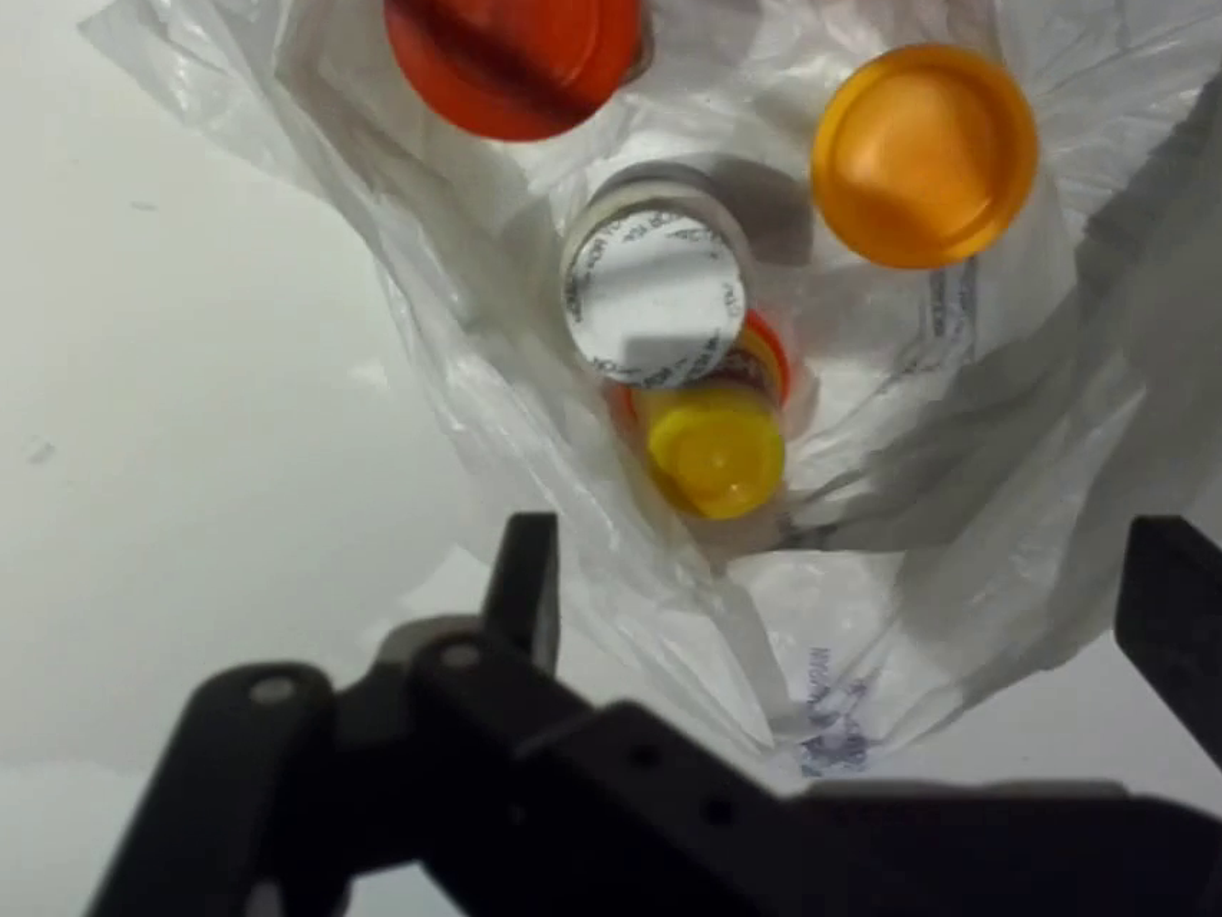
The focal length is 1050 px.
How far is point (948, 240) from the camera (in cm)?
24.8
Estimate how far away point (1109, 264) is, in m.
0.308
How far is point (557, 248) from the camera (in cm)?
29.9
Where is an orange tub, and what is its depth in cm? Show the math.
Position in the image: (925, 157)
Edges: (811, 157), (1037, 157)
Apparent size = 1037 − 811 = 226 px
True size ≈ 5.1 cm
Distance from the camera = focal length × true size ÷ apparent size = 1050 × 5.1 ÷ 226 = 23.7 cm
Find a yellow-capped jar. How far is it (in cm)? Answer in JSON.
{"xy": [714, 455], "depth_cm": 28.0}
